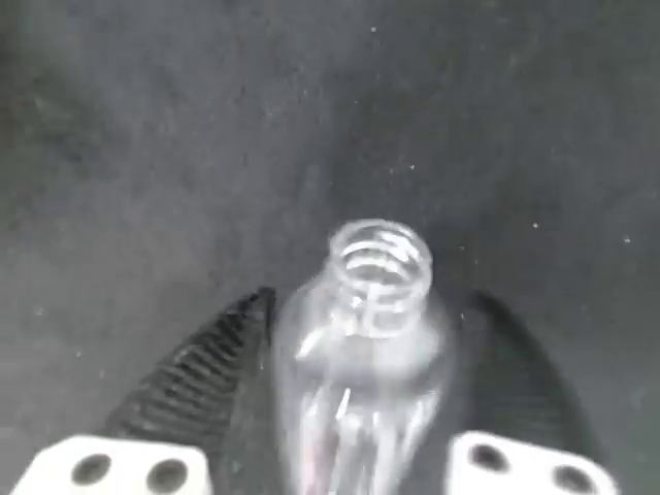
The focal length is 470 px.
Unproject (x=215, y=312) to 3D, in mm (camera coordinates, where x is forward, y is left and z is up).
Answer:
(160, 37, -25)

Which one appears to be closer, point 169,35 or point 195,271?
point 169,35

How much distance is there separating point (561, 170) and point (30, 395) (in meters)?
0.207

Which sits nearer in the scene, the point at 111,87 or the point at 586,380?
the point at 111,87

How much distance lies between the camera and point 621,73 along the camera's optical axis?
11.7cm

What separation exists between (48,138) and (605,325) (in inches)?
7.13

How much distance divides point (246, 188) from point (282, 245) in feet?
0.070

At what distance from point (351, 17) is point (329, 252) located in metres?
0.064

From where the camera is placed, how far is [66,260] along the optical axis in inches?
6.05

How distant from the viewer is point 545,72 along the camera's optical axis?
0.118 metres

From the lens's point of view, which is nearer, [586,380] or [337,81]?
[337,81]

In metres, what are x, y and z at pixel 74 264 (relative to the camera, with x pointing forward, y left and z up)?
(0.154, 0.082, -0.008)

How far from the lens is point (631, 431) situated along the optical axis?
177 millimetres

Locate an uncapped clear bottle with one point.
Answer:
(376, 310)

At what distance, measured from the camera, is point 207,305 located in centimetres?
15.9

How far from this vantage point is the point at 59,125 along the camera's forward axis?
13.1 cm

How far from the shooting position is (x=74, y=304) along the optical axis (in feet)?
0.532

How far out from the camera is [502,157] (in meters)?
0.129
